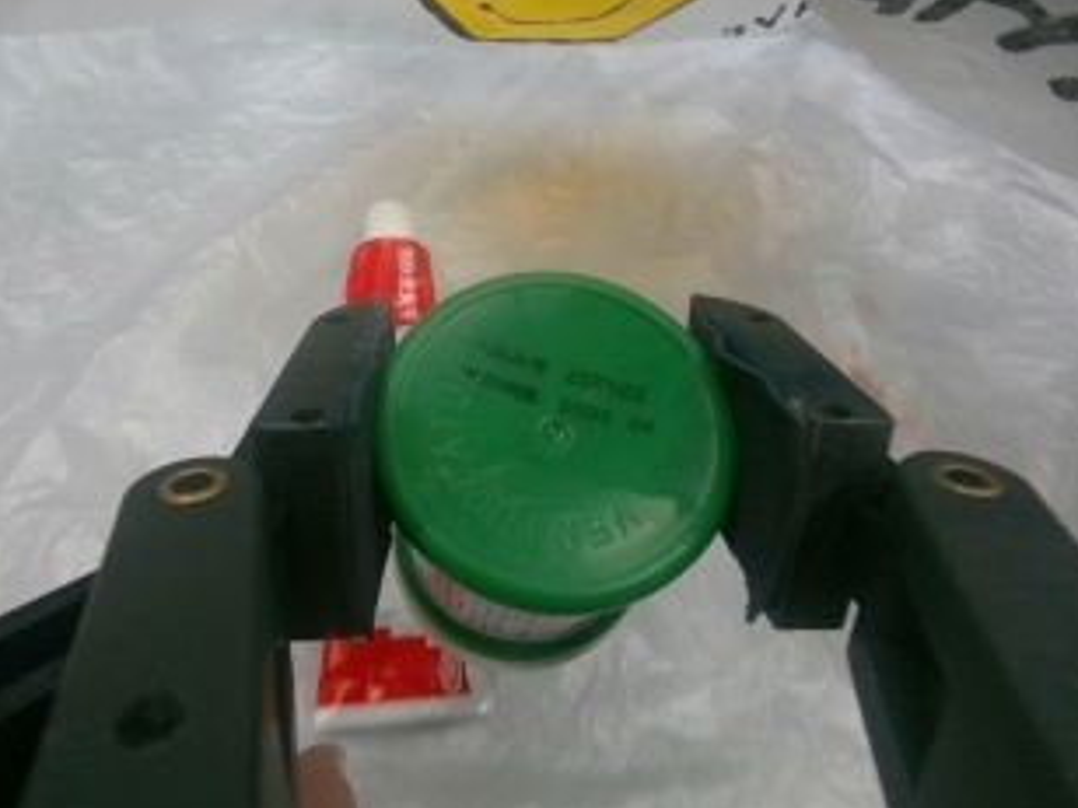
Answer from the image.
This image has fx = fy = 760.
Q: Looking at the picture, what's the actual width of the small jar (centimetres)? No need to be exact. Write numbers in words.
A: three centimetres
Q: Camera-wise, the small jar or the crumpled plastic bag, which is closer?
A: the small jar
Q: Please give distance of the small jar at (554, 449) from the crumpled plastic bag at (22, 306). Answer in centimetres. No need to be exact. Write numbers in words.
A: seventeen centimetres
